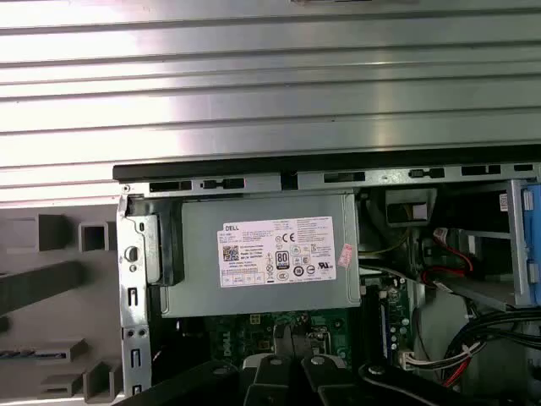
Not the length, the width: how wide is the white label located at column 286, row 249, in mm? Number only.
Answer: 42
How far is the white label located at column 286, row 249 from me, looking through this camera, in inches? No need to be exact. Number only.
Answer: 9
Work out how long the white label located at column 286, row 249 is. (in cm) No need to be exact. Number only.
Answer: 8
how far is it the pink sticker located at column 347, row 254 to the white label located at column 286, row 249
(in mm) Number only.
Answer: 41
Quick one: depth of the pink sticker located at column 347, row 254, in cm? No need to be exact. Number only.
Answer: 22
